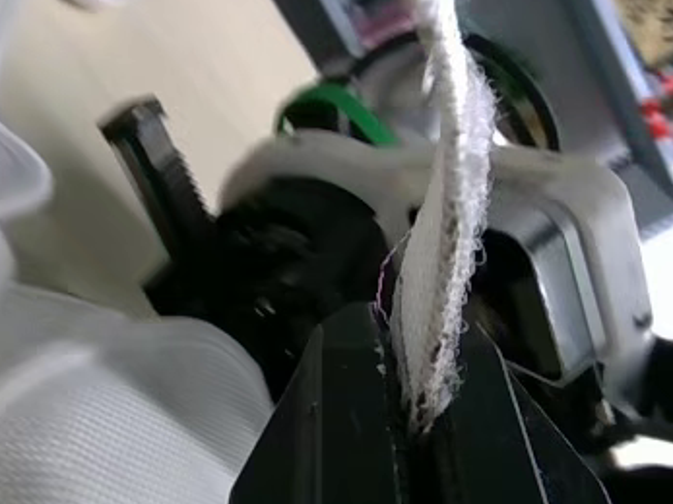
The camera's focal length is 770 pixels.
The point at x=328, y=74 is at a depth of 23 cm.
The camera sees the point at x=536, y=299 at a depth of 15 cm.
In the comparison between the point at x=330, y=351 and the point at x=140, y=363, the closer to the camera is the point at x=330, y=351.
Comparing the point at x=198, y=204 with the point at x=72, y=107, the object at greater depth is the point at x=72, y=107.
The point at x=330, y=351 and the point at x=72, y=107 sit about 23 cm from each other.
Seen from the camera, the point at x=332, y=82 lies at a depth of 22 cm.
